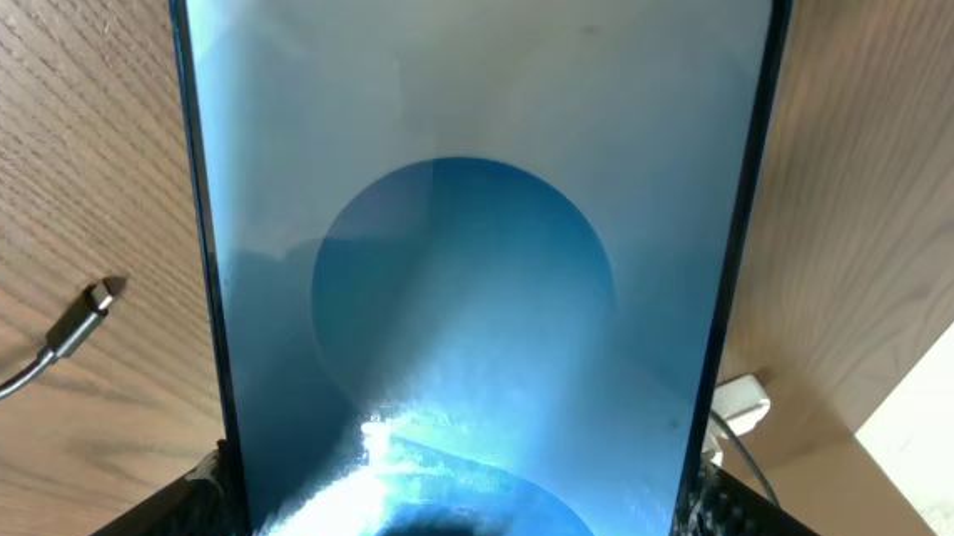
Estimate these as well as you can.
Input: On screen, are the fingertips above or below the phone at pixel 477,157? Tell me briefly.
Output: The fingertips appear below the phone at pixel 477,157 in the picture.
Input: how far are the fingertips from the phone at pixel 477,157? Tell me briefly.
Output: Around 57 millimeters to the phone at pixel 477,157.
